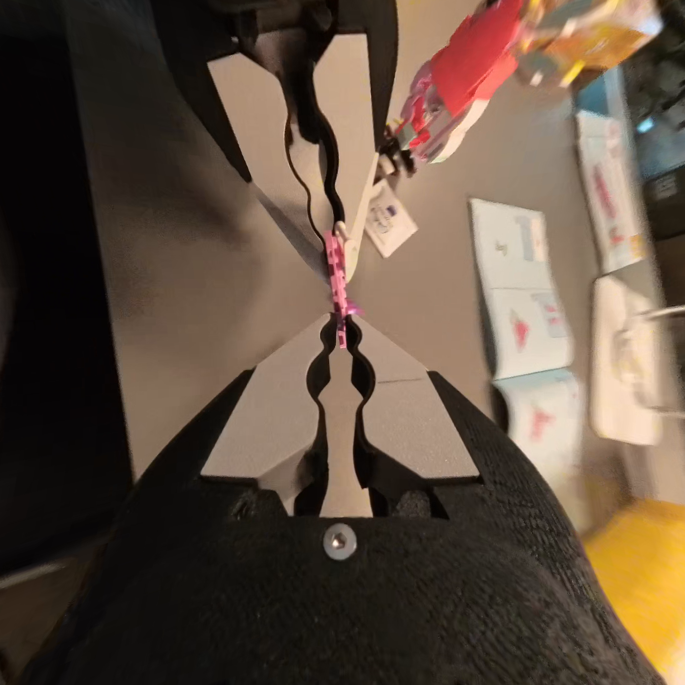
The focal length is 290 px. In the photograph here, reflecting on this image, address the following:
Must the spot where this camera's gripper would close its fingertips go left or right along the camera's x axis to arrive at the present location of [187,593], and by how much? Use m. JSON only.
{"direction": "left", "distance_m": 0.024}

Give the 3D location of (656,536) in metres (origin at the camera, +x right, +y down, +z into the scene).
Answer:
(0.351, 0.217, 0.321)

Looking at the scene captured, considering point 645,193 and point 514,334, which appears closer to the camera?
point 514,334

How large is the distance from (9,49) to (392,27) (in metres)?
0.31

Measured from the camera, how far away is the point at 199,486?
0.207ft

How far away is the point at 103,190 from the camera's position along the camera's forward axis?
0.17 m

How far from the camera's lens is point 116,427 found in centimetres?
23.8

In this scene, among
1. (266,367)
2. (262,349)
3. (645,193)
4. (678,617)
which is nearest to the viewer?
(266,367)

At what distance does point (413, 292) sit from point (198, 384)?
0.638 feet

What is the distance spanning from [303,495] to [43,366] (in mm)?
215

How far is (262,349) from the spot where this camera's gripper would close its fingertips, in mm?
80

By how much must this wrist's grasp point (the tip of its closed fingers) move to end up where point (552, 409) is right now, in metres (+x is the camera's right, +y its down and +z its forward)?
(0.230, 0.086, 0.160)

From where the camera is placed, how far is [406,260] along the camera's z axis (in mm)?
268

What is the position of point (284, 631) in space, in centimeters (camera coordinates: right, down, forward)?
(-0.8, 4.1, 4.1)

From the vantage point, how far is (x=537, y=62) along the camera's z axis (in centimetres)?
15.9

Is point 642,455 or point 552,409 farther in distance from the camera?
point 642,455

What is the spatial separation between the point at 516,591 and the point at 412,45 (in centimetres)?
42.4

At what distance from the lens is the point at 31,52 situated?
219 millimetres

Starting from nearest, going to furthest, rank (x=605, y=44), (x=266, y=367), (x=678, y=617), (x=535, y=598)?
(x=535, y=598) → (x=266, y=367) → (x=678, y=617) → (x=605, y=44)

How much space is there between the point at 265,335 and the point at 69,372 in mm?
158

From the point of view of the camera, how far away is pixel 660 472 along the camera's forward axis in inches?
17.22

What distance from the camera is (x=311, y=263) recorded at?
156 mm

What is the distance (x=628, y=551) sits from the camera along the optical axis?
1.022ft

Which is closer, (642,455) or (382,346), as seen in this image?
(382,346)

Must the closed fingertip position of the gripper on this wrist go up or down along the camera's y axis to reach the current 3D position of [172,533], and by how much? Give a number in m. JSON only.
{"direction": "down", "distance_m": 0.050}

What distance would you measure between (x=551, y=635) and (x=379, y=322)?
21.8 cm

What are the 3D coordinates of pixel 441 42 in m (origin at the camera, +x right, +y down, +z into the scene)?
(0.107, -0.324, 0.311)
